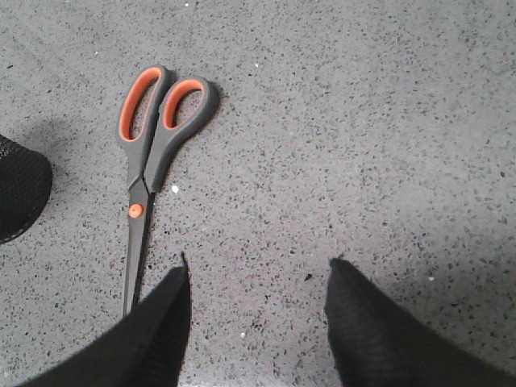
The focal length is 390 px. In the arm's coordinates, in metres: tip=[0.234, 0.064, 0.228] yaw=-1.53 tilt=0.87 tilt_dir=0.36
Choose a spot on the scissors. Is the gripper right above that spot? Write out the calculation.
Scissors: pixel (151, 151)
Spot straight below the gripper: (337, 328)
Gap right in the picture ≈ -0.117 m
Gap up in the picture ≈ 0.127 m
Picture right, in the arm's axes = (cos(yaw), sin(yaw)) = (cos(-1.53), sin(-1.53)) = (0.041, -0.999)
Picture up, in the arm's axes = (-sin(yaw), cos(yaw)) = (0.999, 0.041)
Move = gap right × picture right + gap up × picture up = -0.117 × (0.041, -0.999) + 0.127 × (0.999, 0.041) = (0.122, 0.122) m
Goal = tip + move = (0.234, 0.064) + (0.122, 0.122) = (0.356, 0.186) m
Distance to move = √(0.122² + 0.122²) = 0.173 m
Lined up (within 0.02 m)? 0.173 ≥ 0.02, so no
